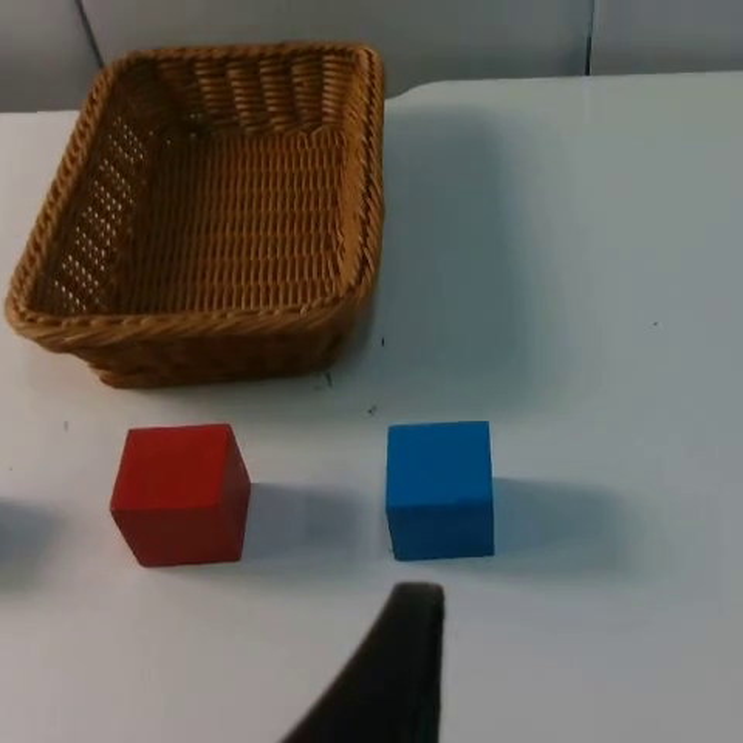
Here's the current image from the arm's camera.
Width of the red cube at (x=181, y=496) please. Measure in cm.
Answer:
About 7.2cm across.
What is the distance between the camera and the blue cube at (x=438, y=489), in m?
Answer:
It's about 0.436m away.
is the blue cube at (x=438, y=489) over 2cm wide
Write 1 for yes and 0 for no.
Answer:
1
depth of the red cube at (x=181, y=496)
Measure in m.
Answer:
It's roughly 0.437m from the lens.
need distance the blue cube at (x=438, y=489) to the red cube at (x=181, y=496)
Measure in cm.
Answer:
~11.8cm
